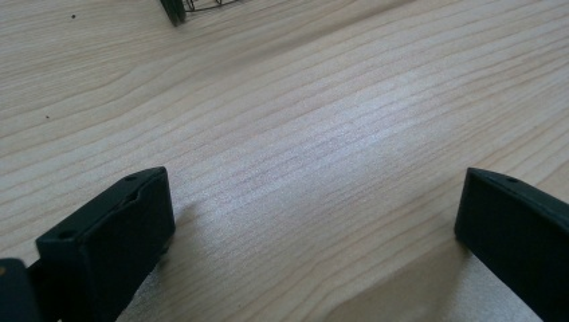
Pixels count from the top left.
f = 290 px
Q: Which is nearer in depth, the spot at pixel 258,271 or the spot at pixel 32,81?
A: The spot at pixel 258,271.
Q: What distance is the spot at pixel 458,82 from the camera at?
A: 125 mm.
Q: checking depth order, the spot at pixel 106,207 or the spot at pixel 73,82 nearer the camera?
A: The spot at pixel 106,207.
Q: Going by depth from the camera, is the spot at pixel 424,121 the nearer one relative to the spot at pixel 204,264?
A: No.
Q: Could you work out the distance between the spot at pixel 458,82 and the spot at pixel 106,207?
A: 137 mm.
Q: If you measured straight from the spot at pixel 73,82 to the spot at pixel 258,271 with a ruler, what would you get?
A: 112 mm.
